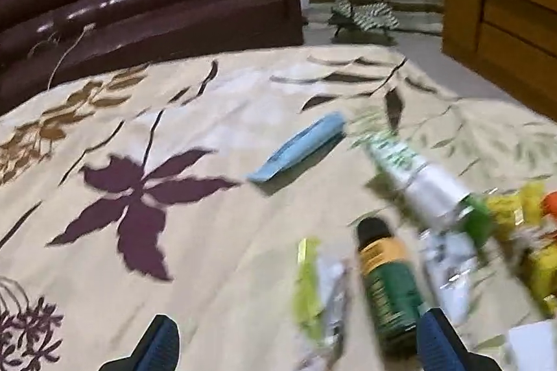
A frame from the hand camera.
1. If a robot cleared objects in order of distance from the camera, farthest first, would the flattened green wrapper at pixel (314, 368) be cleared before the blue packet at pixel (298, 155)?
no
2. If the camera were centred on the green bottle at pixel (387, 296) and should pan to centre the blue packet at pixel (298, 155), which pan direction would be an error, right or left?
right
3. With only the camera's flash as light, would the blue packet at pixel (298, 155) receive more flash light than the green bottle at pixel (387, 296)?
no
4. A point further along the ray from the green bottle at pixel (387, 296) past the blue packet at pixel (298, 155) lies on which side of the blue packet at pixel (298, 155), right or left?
left
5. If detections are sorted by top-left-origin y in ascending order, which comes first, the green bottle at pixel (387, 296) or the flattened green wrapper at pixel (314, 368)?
the green bottle
